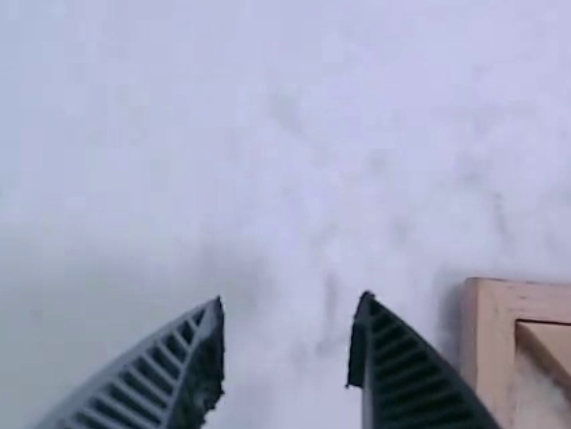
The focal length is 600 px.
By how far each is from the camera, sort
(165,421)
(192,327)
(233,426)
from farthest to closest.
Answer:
(233,426), (192,327), (165,421)

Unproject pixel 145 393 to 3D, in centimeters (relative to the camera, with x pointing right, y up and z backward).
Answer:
(-2.3, -2.9, -9.7)

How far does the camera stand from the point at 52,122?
151 mm

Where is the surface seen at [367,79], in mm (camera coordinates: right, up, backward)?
(22, 36, -164)

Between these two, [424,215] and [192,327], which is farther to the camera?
[424,215]

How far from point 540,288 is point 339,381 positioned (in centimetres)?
5.4

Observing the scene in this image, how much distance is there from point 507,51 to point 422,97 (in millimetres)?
28

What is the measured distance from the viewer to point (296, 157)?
0.16 m

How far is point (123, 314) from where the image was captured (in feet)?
0.48

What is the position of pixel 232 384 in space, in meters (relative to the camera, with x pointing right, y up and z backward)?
(-0.013, -0.041, -0.147)

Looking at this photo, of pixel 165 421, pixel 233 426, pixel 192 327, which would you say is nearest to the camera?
pixel 165 421

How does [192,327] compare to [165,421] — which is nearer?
[165,421]

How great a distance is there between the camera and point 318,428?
0.484ft

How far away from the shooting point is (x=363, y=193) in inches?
6.25

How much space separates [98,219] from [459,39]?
108 mm

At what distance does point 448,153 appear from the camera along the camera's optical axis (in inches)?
6.44

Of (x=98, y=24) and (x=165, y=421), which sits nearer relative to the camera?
(x=165, y=421)

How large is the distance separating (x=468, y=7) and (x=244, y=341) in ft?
0.36

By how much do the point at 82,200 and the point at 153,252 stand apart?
22 millimetres

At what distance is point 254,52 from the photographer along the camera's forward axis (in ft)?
0.53

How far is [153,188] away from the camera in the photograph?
0.498 ft

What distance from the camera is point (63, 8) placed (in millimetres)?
157

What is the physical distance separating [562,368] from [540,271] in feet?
0.08
